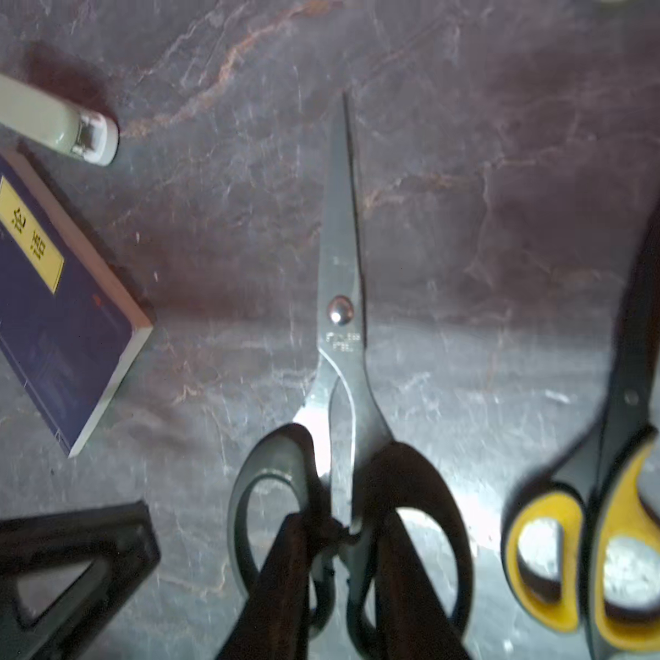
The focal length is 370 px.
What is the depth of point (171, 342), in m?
0.242
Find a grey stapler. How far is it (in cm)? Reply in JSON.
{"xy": [41, 114], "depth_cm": 22.1}
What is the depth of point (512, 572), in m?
0.157
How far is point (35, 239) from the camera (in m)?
0.271
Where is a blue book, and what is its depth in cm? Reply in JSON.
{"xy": [46, 296], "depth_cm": 27.4}
